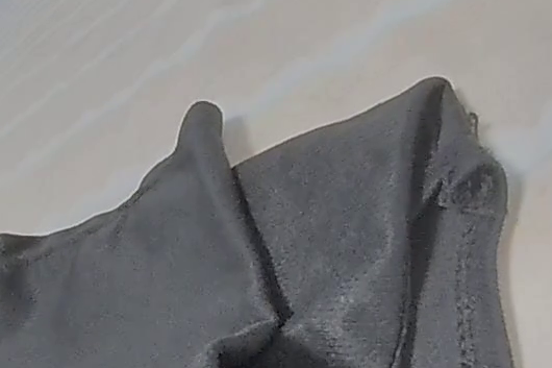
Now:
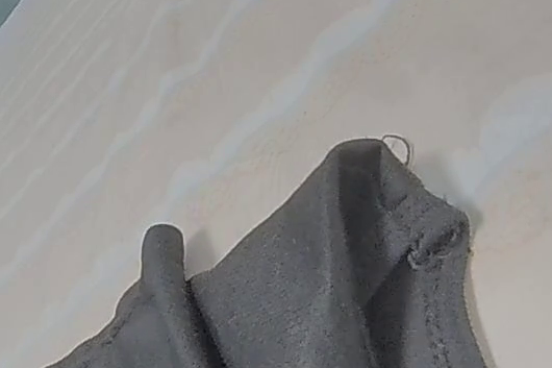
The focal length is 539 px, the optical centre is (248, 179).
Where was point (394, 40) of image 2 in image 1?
[466, 14]
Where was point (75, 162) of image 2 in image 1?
[104, 81]
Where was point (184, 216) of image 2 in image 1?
hidden
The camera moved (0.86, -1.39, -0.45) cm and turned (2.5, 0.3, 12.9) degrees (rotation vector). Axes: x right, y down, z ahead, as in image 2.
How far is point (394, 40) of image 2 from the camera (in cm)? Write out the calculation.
Same point in image 1: (466, 14)
Lens distortion: too large to triangulate
Depth by eye: about 16.2 cm
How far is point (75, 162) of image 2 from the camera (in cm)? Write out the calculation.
Same point in image 1: (104, 81)
Lens distortion: small
With the camera's turn undone = (104, 81) rotated by (-2.5, -0.3, -12.9) degrees = (86, 139)
Parallax in y = 139 - 162 = -23 px
Pixels from centre = 139 - 179 = -40 px
Depth = (focal length * move down - pixels from centre * move ahead) / parallax = (539 * (-1.39) - (-40) * (-0.45)) / (-23) = (-749.21 - 18) / (-23) = -767.21 / (-23) = 33.4 cm
